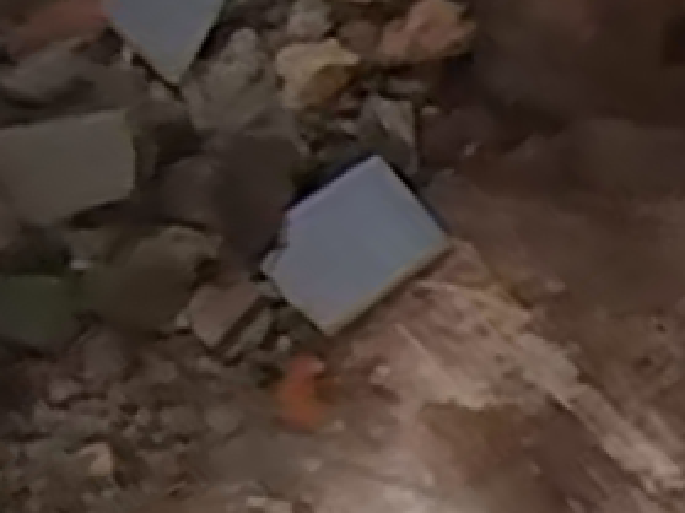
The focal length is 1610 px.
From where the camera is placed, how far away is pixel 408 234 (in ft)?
4.079

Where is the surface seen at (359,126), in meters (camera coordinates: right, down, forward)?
(0.014, -0.105, 1.308)

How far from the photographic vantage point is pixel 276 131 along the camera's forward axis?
49.99 inches

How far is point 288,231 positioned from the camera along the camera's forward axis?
1.195 meters

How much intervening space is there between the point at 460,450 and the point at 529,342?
0.115 meters

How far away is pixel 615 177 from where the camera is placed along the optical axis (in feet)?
4.090

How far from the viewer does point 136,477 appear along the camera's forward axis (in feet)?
3.521

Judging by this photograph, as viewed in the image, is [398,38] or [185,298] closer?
[185,298]

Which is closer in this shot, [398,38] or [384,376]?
[384,376]

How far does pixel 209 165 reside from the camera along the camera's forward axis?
123.9 centimetres

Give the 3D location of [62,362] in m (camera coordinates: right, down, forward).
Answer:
(-0.195, 0.074, 1.116)

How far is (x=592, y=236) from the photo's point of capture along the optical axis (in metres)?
1.226

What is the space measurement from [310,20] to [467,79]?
0.481 ft

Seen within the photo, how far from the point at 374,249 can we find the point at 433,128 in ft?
0.354

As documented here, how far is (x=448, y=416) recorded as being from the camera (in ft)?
3.655

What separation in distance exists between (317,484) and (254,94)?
1.143ft

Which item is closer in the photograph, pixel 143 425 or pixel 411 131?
pixel 143 425

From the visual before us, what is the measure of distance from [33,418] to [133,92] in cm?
27.9

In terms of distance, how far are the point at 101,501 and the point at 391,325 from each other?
25.3 cm

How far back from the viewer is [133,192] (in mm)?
1202

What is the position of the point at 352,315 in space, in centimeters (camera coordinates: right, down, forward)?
(0.7, 4.4, 121.4)
